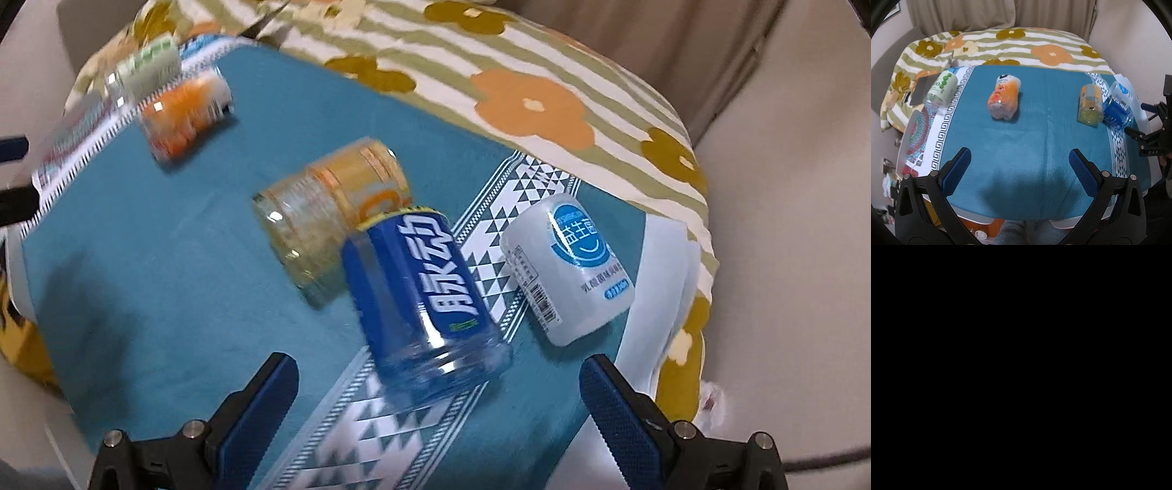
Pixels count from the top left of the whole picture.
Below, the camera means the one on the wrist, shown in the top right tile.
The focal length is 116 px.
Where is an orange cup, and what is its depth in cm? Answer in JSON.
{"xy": [1003, 99], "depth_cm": 20.6}
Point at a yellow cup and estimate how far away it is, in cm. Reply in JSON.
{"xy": [1090, 104], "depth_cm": 20.5}
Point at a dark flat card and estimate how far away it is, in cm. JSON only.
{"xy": [922, 89], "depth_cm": 54.1}
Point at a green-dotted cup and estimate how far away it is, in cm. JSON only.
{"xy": [940, 88], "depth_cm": 23.1}
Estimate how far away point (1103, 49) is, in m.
0.792
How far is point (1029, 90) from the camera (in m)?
0.291
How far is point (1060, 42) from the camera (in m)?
0.779
